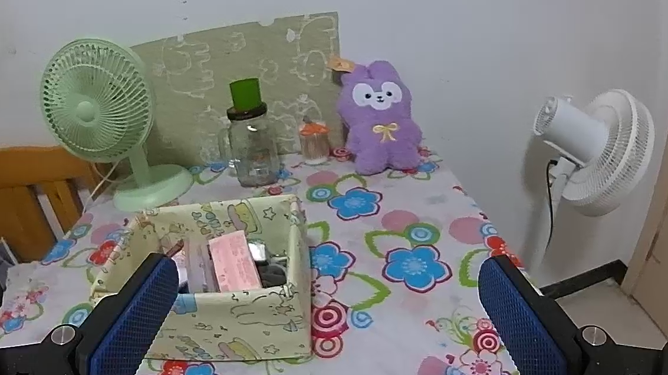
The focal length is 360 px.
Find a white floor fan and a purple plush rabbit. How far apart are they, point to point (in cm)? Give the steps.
White floor fan: pixel (603, 142), depth: about 58.6 cm
Purple plush rabbit: pixel (374, 105), depth: about 63.1 cm
Gap across the image: about 48.5 cm
Depth gap = 63.1 - 58.6 = 4.5 cm
Distance = sqrt(gap across the image^2 + depth gap^2) = sqrt(48.5^2 + 4.5^2) = 48.7 cm
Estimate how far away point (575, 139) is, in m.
0.605
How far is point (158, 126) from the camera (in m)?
0.726
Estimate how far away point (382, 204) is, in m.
0.535
